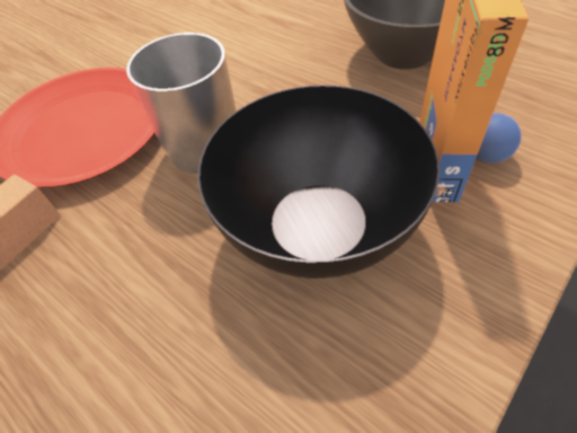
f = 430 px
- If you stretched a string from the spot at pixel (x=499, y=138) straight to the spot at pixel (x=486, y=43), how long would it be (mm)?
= 119
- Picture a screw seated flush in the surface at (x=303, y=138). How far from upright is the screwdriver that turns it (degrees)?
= 55
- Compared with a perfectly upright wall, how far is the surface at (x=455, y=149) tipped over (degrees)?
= 0
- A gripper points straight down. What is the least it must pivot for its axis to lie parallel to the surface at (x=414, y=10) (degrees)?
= 34
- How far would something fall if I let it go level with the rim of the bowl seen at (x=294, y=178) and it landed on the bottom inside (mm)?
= 69
